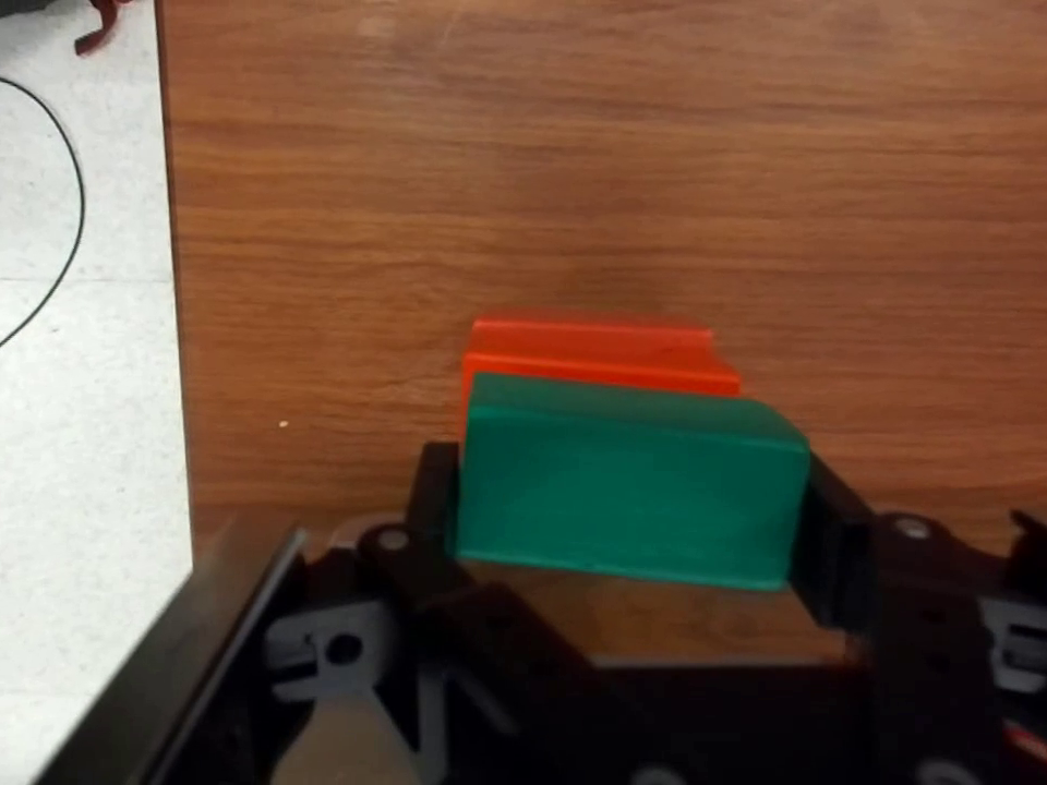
I'd like to know the width of the green block.
Answer:
3.8 cm
depth from camera for the green block
Answer:
15.4 cm
Measure the green block for me, longest side.
Answer:
6.3 cm
